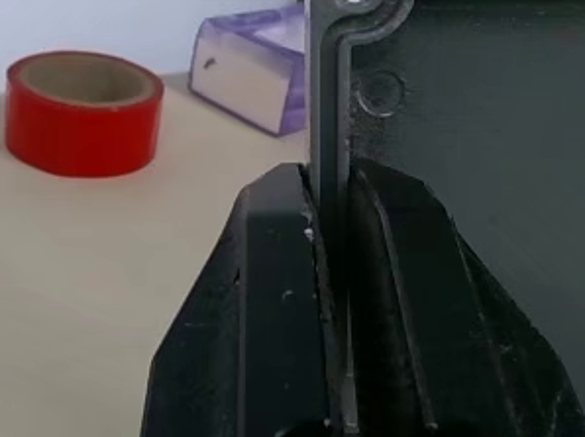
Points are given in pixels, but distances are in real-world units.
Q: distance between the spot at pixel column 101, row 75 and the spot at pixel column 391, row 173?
0.459 metres
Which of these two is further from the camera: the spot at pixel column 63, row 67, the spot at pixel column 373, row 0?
the spot at pixel column 63, row 67
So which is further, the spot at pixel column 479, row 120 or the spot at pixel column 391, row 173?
the spot at pixel column 479, row 120
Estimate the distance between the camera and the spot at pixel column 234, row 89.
0.587 metres
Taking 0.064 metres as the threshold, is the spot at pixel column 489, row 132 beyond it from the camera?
yes
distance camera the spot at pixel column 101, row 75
0.514 metres
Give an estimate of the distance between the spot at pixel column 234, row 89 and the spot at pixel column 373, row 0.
0.507 metres
